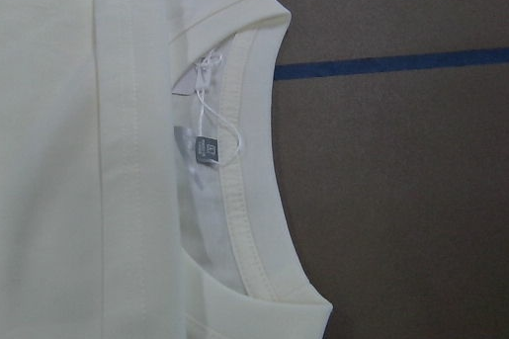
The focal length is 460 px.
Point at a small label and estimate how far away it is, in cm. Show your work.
Pixel: (206, 152)
Edges: (207, 137), (207, 162)
Size in pixels = 162 - 137 = 25 px
Actual size ~ 1.4 cm
Depth = focal length * actual size / size in pixels = 460 * 1.4 / 25 = 25.8 cm
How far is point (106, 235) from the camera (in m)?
0.224
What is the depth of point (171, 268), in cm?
21.5
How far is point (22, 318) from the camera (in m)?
0.208
